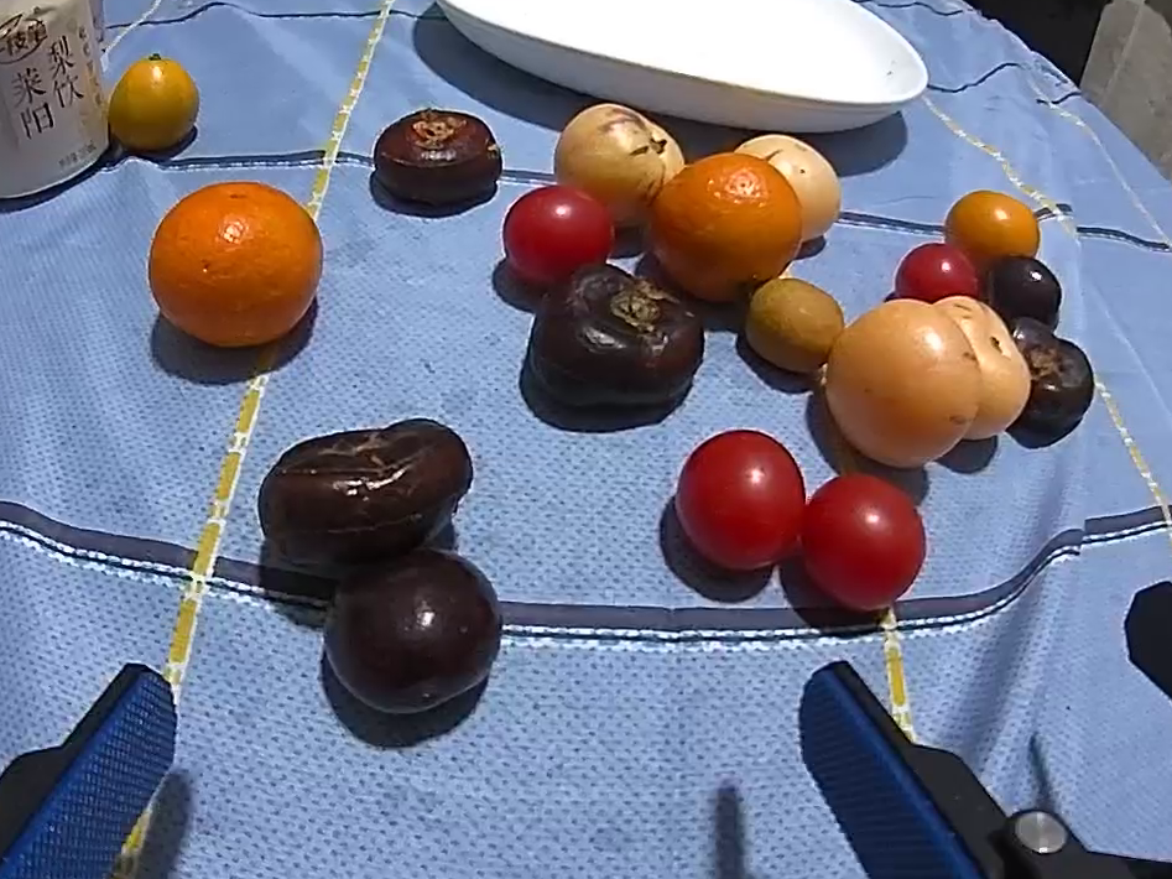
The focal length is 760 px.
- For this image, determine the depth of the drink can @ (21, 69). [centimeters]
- It's 20.7 centimeters away.
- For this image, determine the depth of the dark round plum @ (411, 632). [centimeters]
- It's 12.8 centimeters away.
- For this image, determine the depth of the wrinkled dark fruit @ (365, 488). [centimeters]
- It's 13.8 centimeters away.
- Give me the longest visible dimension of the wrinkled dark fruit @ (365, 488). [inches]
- It's about 1.7 inches long.
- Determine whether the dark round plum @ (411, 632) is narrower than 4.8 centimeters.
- Yep
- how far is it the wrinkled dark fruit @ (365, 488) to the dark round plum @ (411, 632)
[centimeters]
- About 2.8 centimeters, straight-line.
